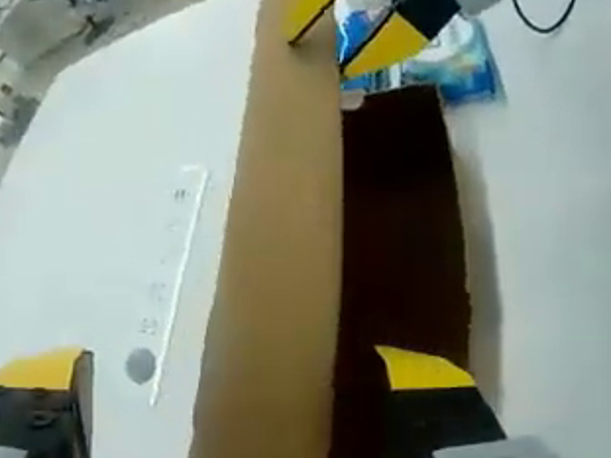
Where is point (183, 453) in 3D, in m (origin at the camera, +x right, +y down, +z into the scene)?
(-0.101, 0.215, 0.337)

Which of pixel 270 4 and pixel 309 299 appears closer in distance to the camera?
pixel 309 299

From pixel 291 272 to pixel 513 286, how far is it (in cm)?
24.8

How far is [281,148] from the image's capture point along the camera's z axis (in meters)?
0.150

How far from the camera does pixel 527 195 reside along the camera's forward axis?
1.075ft

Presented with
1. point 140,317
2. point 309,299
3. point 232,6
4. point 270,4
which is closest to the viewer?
point 309,299

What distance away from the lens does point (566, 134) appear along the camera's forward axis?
33.1cm

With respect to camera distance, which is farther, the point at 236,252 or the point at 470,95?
the point at 470,95

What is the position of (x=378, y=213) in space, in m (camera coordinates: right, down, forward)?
(0.067, -0.013, 0.379)

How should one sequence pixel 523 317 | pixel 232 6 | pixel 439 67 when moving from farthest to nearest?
pixel 232 6 → pixel 439 67 → pixel 523 317

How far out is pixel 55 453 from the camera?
0.061 meters

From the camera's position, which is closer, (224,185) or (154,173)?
(224,185)

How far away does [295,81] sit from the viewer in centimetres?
16.6

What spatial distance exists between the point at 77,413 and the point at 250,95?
13.4 cm

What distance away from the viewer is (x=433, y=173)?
373 millimetres

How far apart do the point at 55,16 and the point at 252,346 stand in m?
3.865

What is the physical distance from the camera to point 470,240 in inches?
13.15

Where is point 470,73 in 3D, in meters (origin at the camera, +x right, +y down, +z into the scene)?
(0.166, -0.141, 0.359)

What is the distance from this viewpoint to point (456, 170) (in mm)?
367

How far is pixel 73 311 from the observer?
47.1cm

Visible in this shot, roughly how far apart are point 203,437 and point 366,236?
0.285 m

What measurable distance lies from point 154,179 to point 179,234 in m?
0.111

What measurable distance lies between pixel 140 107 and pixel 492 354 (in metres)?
0.621
